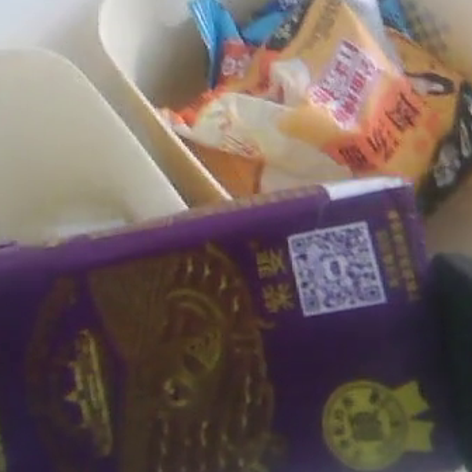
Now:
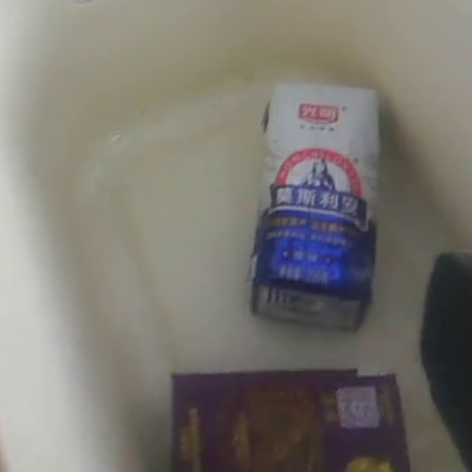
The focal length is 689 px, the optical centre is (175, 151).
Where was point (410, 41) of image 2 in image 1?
[122, 180]
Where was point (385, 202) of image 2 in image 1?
hidden
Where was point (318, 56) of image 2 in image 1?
[89, 193]
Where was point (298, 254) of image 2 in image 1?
hidden
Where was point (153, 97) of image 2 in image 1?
out of view
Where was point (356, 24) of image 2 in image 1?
[98, 169]
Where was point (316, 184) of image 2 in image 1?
hidden
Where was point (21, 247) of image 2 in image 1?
out of view
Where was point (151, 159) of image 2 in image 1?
out of view
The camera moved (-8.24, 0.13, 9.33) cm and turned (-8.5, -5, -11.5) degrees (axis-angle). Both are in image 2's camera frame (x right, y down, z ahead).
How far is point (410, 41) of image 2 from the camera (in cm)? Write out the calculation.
Match in image 1: (122, 180)
Lens distortion: small
Corrected for the turn = (122, 180) rotated by (8.5, 5, 11.5) degrees = (187, 73)
Shift in x = 187 - 410 = -223 px
Pixels from centre = 187 - 175 = 12 px
Depth = (focal length * move right - pixels from centre * move ahead) / shift = (689 * (-8.24) - 12 * 9.33) / (-223) = (-5677.36 - 111.96) / (-223) = -5789.32 / (-223) = 26.0 cm
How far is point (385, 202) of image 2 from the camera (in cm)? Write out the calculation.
Match in image 1: hidden, so can't triangulate
Depth by eye ~ 31.9 cm
